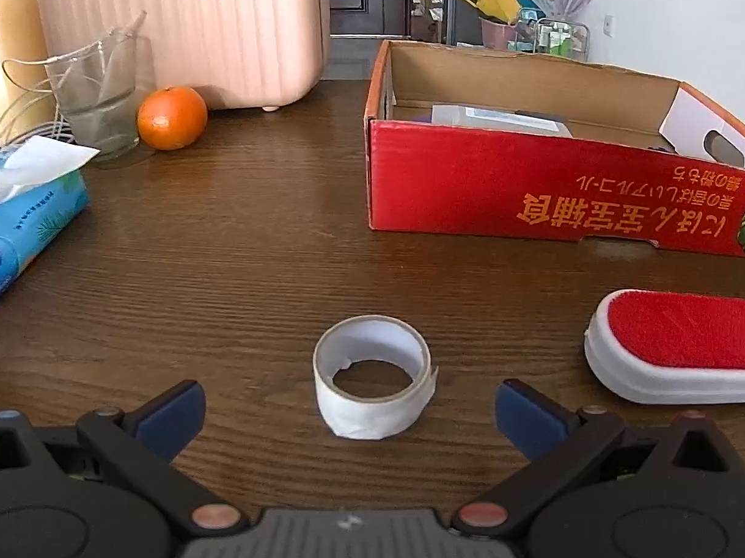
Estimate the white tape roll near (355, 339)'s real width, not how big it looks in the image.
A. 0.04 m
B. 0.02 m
A
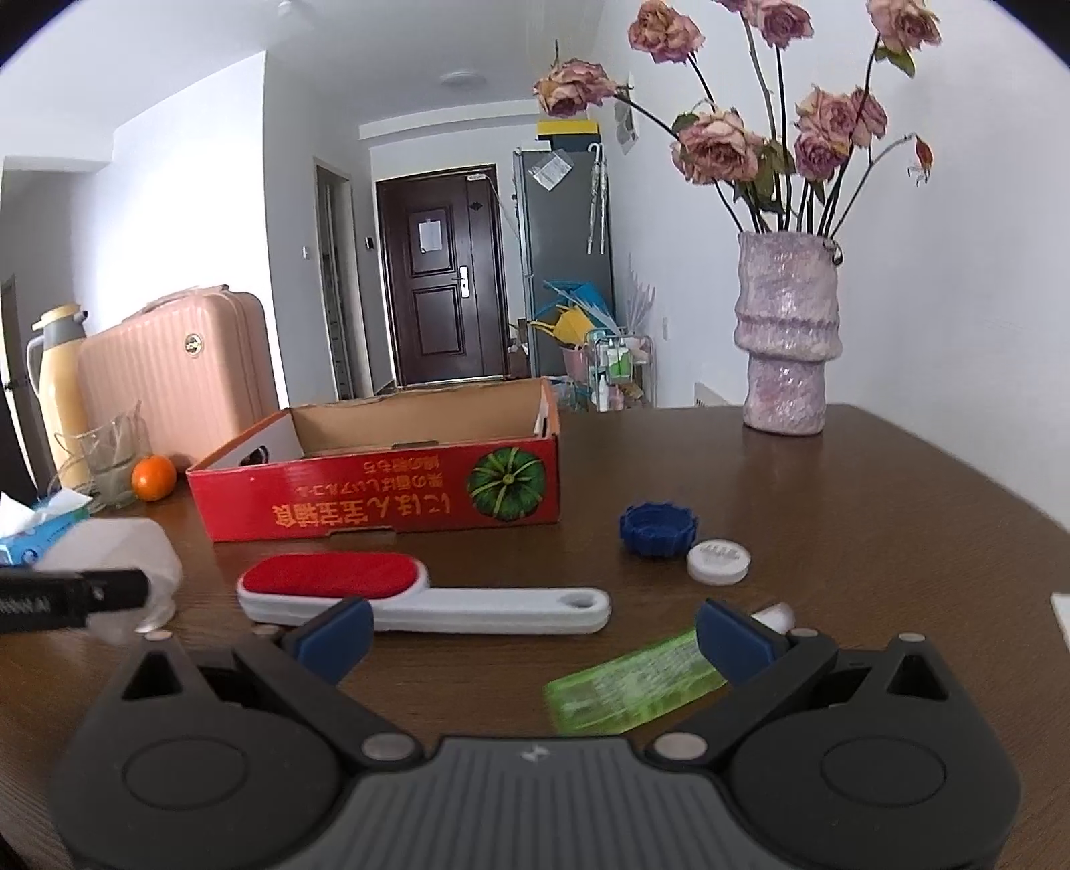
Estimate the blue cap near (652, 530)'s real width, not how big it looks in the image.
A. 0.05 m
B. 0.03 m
A
